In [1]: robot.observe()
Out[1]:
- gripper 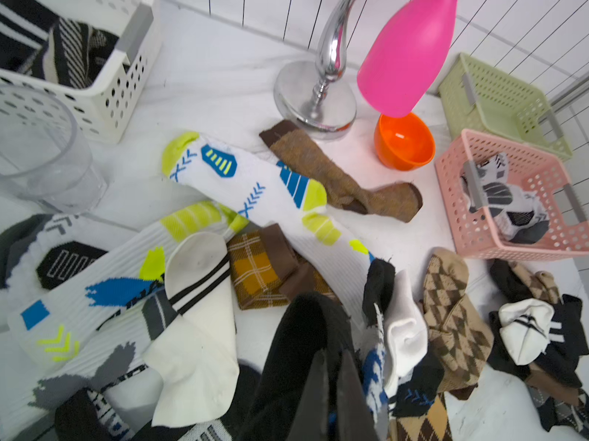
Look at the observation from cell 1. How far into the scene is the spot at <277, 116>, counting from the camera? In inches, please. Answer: 15.8
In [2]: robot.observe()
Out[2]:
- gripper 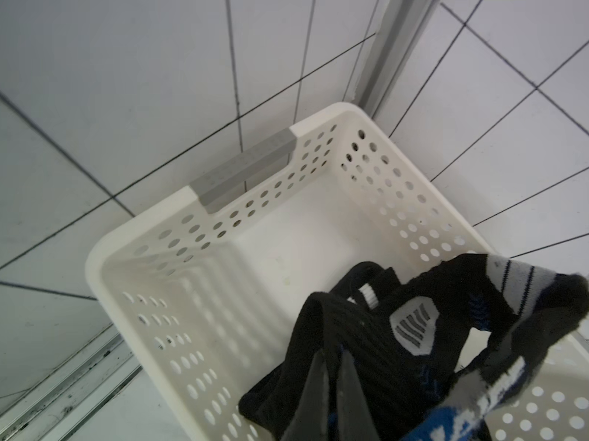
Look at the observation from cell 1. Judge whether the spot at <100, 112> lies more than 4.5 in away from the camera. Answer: Yes.
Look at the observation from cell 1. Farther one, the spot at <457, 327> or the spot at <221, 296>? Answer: spot at <457, 327>
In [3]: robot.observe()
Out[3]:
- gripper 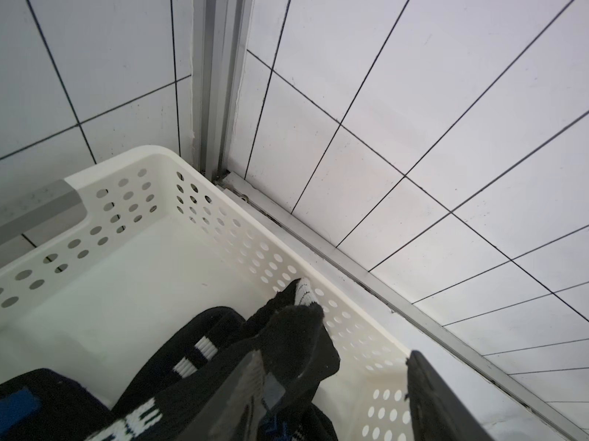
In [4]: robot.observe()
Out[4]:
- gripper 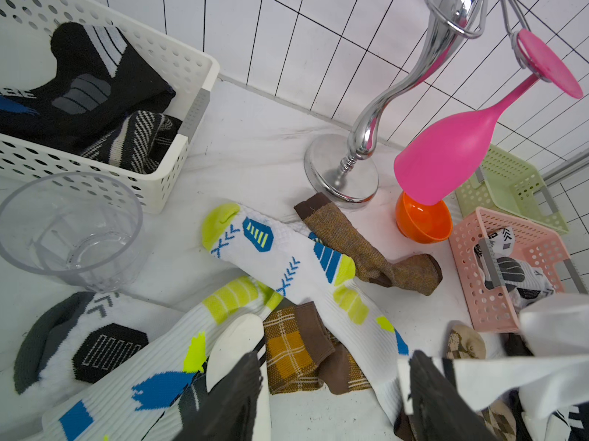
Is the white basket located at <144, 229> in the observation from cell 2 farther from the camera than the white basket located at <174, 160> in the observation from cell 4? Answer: No.
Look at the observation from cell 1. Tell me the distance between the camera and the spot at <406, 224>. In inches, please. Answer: 15.4
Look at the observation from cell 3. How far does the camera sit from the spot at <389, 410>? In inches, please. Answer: 2.6
